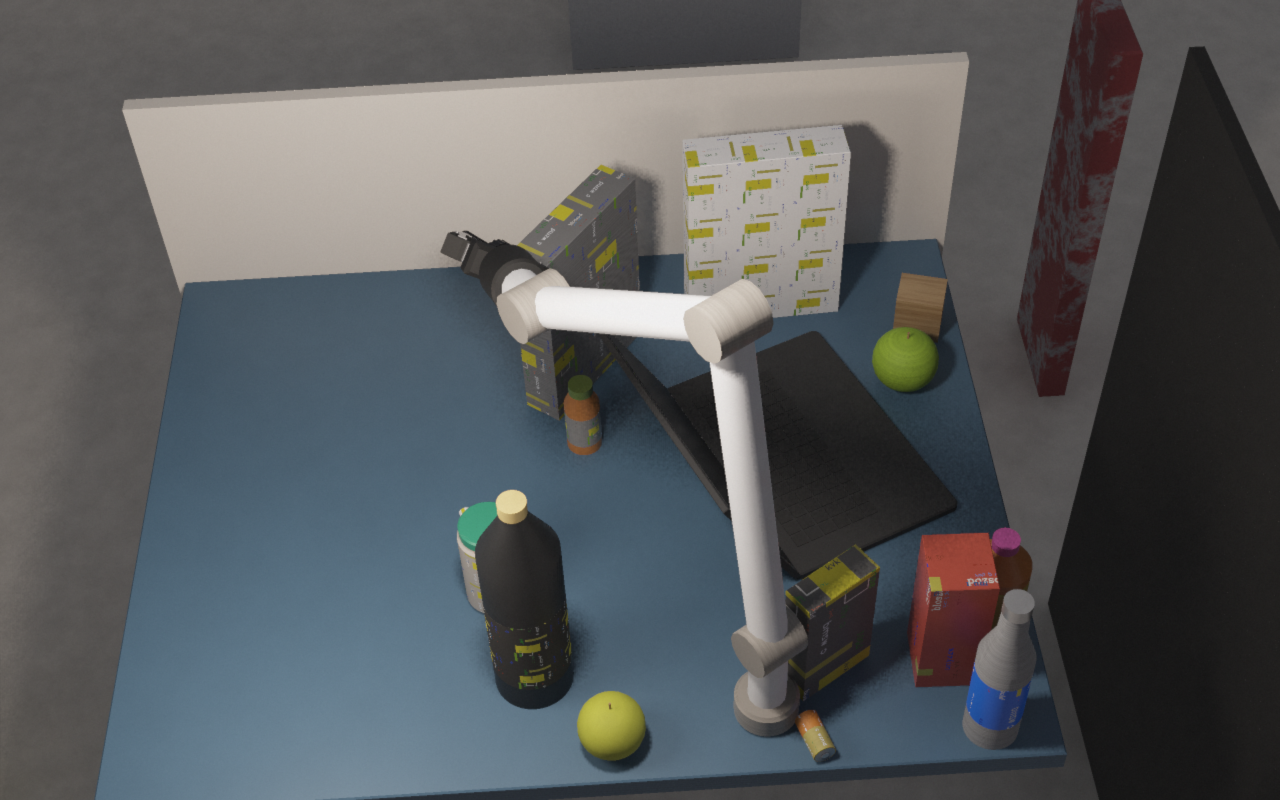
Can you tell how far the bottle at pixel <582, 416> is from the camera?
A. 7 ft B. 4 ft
A.
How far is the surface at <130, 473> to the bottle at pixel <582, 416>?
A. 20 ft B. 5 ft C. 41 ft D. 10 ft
B.
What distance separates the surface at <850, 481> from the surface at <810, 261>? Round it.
1 ft.
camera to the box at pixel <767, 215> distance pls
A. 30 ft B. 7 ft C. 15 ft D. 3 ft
B.
